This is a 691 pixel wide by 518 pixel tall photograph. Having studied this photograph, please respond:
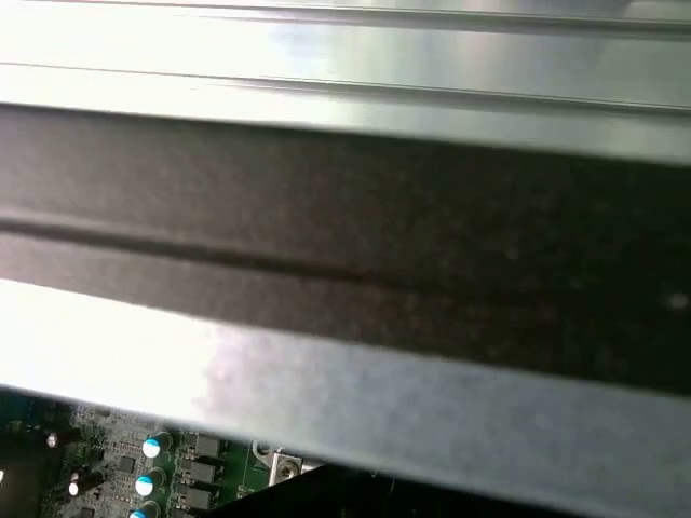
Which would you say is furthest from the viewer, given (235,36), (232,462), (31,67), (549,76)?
(31,67)

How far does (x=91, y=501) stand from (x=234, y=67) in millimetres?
213

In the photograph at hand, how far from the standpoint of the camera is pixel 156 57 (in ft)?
0.745

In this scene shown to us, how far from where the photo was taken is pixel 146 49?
22.8 centimetres

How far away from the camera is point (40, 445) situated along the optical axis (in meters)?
0.178

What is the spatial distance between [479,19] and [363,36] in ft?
0.180

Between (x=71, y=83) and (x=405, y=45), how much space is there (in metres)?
0.184

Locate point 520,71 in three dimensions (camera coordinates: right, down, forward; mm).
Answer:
(82, -90, 195)

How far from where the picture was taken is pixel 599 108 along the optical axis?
0.189 m

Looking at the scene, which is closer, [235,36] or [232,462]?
[232,462]

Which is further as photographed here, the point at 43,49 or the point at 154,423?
the point at 43,49

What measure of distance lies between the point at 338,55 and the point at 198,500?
208 mm

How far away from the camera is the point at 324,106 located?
21.1cm

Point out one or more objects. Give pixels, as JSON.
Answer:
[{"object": "case wall", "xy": [346, 269]}]

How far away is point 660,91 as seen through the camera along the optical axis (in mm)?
184

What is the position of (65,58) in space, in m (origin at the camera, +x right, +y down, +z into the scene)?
(-0.156, -0.117, 0.237)

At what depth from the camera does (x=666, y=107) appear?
0.601ft

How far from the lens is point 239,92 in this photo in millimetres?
219
